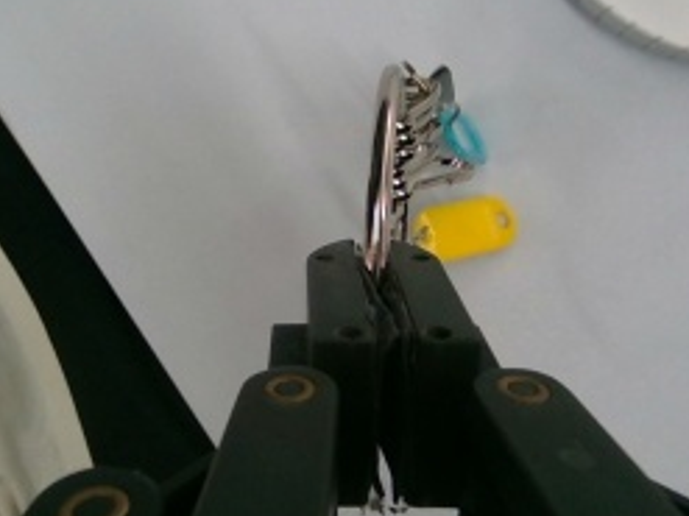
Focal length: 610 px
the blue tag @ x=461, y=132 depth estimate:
24.2 cm
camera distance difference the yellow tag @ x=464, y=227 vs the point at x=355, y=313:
15.7 cm
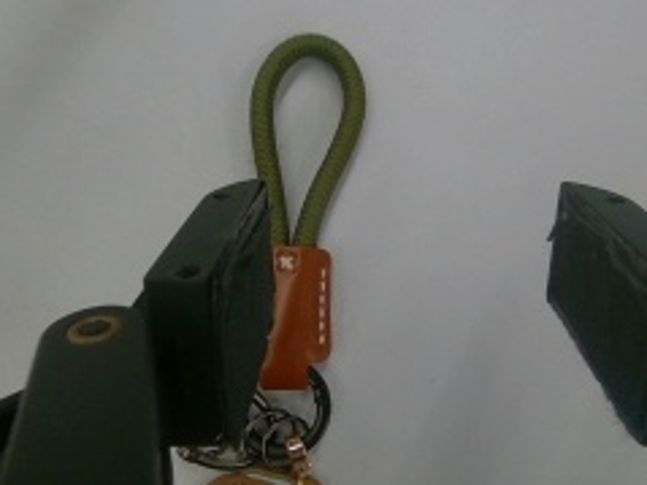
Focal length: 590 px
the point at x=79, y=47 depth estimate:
18.2 cm
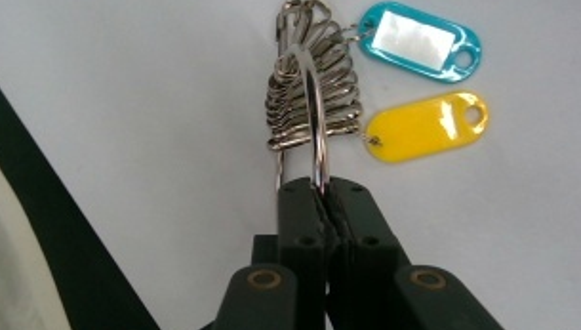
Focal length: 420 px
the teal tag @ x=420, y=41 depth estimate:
16.4 cm
